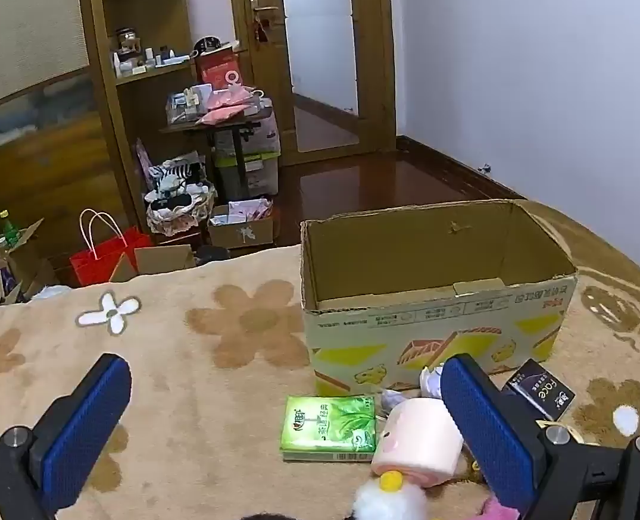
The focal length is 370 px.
For the wooden wardrobe at pixel [12, 59] versus the green tissue pack at pixel [330, 426], the deeper object is the wooden wardrobe.
Of the two, the point at [64, 269] and the blanket at pixel [184, 398], the farther is the point at [64, 269].
The red bag at pixel [107, 259] has a depth from the camera of 825 millimeters.
In camera coordinates, the door at pixel [315, 18] has a depth of 1711 millimeters.
From the lens, the point at [270, 315] is about 414 millimeters away.
In the real scene, the blanket at pixel [184, 398] and the door at pixel [315, 18] are separated by 2026 millimeters, point to point.
The image puts the open cardboard box at pixel [434, 345] at a depth of 282 millimeters.
distance from the open cardboard box at pixel [434, 345] to the white fluffy toy at pixel [390, 517] is roughly 141 millimeters
